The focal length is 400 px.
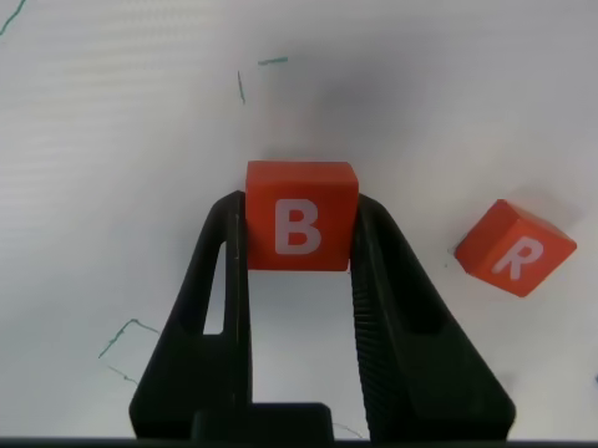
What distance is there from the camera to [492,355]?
0.21 metres

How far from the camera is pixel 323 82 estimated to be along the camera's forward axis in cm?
13.6

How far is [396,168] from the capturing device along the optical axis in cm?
15.5

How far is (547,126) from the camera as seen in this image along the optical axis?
152 millimetres

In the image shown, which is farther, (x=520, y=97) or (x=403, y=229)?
(x=403, y=229)

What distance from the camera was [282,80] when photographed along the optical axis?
135 millimetres

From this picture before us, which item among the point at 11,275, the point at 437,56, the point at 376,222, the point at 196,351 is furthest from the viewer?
the point at 11,275

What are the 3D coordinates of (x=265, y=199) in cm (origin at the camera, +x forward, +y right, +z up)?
(10.8, -0.9, 0.7)

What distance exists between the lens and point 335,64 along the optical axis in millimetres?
134

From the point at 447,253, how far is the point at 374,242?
0.09 m

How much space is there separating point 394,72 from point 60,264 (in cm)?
15.2

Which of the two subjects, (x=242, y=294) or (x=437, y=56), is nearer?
(x=242, y=294)

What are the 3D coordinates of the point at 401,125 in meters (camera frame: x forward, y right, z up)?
(0.146, 0.036, 0.035)

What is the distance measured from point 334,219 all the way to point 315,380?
0.13m

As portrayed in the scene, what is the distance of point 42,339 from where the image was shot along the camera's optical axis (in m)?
0.18

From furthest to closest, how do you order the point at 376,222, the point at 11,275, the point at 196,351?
the point at 11,275
the point at 376,222
the point at 196,351

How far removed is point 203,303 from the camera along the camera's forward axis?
0.289 feet

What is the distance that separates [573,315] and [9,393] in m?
0.29

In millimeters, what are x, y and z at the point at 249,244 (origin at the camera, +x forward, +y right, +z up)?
(113, -14, -6)

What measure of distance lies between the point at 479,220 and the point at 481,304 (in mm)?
46

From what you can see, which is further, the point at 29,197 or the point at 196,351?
the point at 29,197

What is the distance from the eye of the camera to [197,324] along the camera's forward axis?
0.08 metres

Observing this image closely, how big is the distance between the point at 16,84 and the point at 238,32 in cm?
7.7
